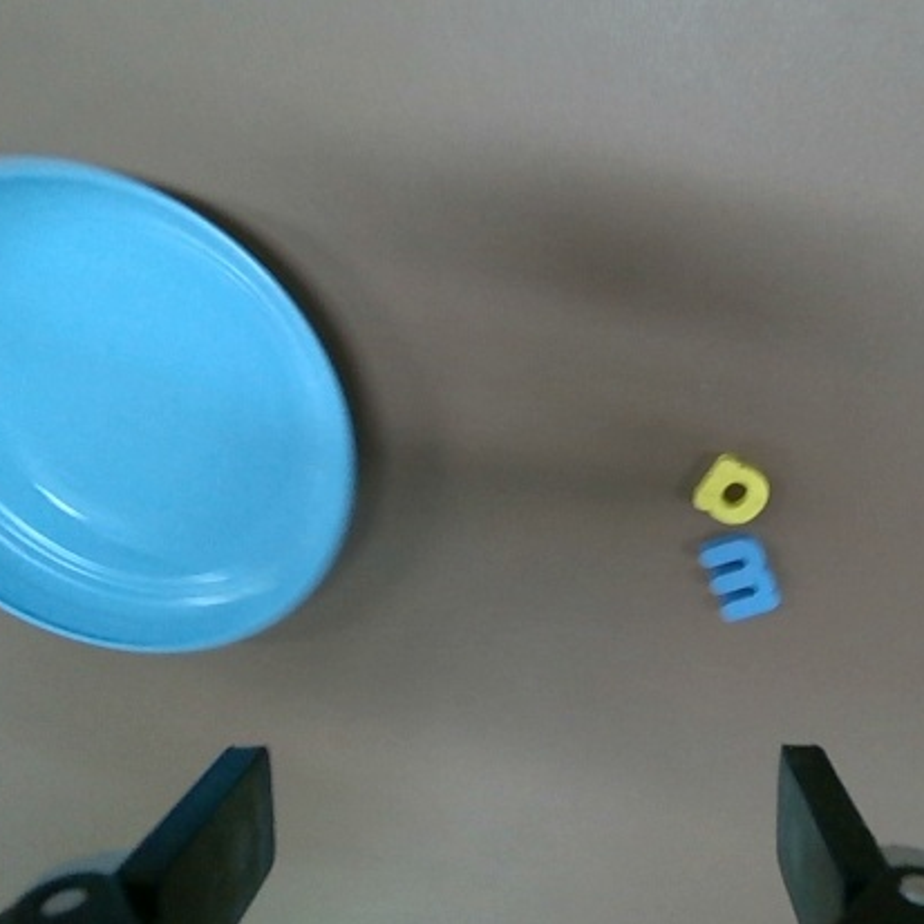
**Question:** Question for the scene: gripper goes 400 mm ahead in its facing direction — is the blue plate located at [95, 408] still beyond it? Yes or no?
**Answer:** No

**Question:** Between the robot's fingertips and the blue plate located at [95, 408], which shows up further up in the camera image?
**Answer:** The blue plate located at [95, 408]

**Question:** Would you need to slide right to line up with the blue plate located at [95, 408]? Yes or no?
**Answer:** No

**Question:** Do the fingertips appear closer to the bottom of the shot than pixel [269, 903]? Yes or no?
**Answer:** No

